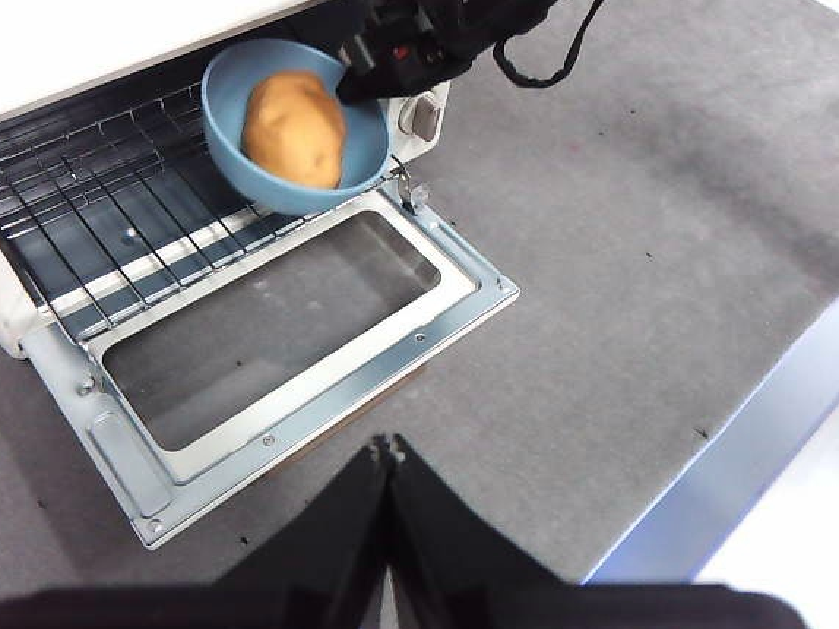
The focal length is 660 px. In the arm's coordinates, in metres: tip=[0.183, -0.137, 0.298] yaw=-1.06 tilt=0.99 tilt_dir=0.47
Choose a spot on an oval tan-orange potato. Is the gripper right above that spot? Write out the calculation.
Oval tan-orange potato: pixel (295, 127)
Spot straight below the gripper: below the image
Offset right in the image: about -0.047 m
Offset up in the image: about 0.289 m
Image right, in the arm's axes = (cos(yaw), sin(yaw)) = (cos(-1.06), sin(-1.06)) = (0.489, -0.872)
Image up, in the arm's axes = (-sin(yaw), cos(yaw)) = (0.872, 0.489)
Move = offset right * image right + offset up * image up = -0.047 * (0.489, -0.872) + 0.289 * (0.872, 0.489) = (0.229, 0.182) m
Goal = tip + move = (0.183, -0.137) + (0.229, 0.182) = (0.412, 0.045) m
Distance to move = sqrt(0.229^2 + 0.182^2) = 0.293 m
Lined up (within 0.02 m)? 0.293 >= 0.02, so no
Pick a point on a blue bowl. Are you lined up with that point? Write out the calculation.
Blue bowl: pixel (244, 65)
Spot straight below the gripper: below the image
Offset right in the image: about -0.082 m
Offset up in the image: about 0.332 m
Image right, in the arm's axes = (cos(yaw), sin(yaw)) = (cos(-1.06), sin(-1.06)) = (0.489, -0.872)
Image up, in the arm's axes = (-sin(yaw), cos(yaw)) = (0.872, 0.489)
Move = offset right * image right + offset up * image up = -0.082 * (0.489, -0.872) + 0.332 * (0.872, 0.489) = (0.249, 0.234) m
Goal = tip + move = (0.183, -0.137) + (0.249, 0.234) = (0.432, 0.097) m
Distance to move = sqrt(0.249^2 + 0.234^2) = 0.342 m
Lined up (within 0.02 m)? 0.342 >= 0.02, so no
